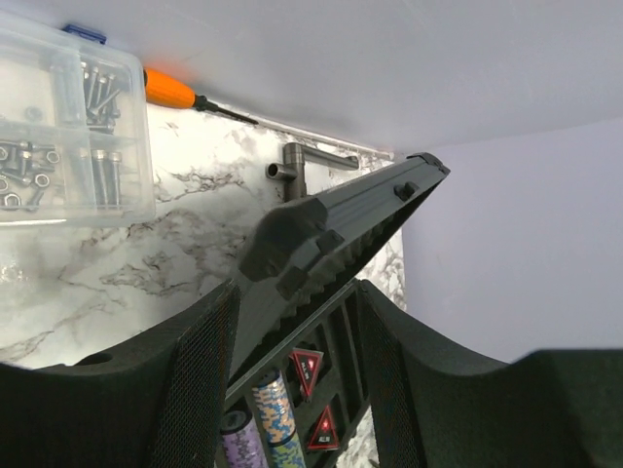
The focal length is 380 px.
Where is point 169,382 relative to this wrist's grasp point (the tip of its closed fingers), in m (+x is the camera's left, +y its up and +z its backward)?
(0.022, -0.010, 0.073)

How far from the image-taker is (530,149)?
0.79m

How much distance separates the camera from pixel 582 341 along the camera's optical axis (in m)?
0.76

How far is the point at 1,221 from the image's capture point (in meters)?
0.26

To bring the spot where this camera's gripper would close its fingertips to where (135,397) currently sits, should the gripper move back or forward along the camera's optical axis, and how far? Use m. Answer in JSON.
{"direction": "back", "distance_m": 0.087}

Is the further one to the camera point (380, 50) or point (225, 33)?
point (380, 50)

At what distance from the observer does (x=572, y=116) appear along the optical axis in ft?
2.19

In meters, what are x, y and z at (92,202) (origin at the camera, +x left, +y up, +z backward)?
(0.172, 0.028, -0.292)

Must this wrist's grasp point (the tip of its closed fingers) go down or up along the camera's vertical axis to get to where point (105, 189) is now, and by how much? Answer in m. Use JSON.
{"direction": "up", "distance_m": 0.057}

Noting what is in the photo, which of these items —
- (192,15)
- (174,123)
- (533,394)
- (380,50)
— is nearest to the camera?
(533,394)

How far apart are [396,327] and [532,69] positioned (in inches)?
18.02

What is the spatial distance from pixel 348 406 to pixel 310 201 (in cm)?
43.9

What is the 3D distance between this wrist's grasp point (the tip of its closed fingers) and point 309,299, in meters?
0.33

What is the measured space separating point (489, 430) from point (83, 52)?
34.0 centimetres

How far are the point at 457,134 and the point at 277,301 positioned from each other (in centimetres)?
64.2

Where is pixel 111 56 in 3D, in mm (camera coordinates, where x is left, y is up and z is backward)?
(158, 142, -293)

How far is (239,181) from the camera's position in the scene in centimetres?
46.2

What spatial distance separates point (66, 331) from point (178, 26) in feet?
0.82

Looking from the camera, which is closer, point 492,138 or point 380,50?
point 380,50

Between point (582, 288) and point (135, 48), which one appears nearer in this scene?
point (135, 48)

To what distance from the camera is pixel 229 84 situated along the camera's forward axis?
40.0cm

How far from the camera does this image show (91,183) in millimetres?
290

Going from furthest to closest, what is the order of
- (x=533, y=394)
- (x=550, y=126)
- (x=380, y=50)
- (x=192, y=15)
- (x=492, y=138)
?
(x=492, y=138) → (x=550, y=126) → (x=380, y=50) → (x=192, y=15) → (x=533, y=394)

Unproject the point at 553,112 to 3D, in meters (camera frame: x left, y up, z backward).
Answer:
(-0.396, 0.209, -0.627)

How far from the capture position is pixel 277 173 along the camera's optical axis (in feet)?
1.60

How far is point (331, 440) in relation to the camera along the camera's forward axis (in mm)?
505

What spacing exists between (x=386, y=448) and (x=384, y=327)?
1.11 inches
